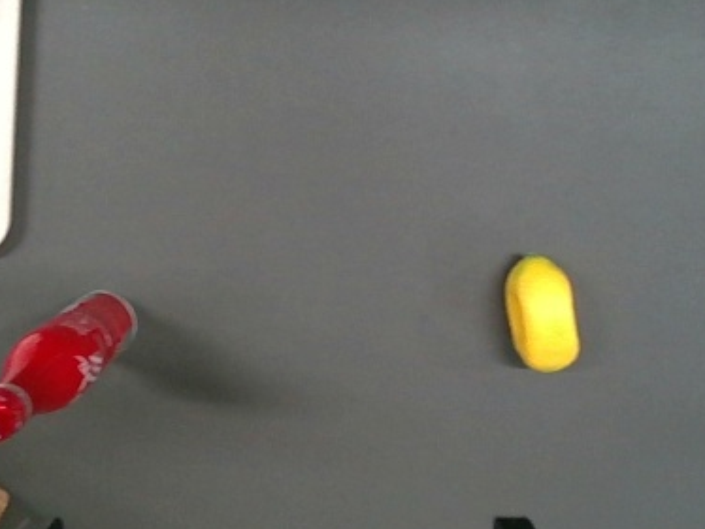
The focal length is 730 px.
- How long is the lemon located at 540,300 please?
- Approx. 8.4 cm
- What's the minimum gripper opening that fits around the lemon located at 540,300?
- Approx. 4.3 cm
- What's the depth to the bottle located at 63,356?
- Approx. 44.5 cm
